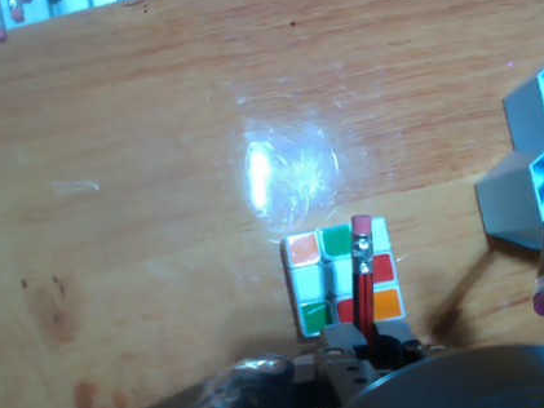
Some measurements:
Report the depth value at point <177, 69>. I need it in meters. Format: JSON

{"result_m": 0.373}

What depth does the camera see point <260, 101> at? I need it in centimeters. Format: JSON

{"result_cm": 37.1}

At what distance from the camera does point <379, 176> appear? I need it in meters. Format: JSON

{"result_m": 0.367}

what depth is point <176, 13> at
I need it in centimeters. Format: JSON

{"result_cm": 37.6}

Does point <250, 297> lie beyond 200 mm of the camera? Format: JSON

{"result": true}

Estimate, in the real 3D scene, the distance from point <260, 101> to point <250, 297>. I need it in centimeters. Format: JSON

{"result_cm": 12.4}

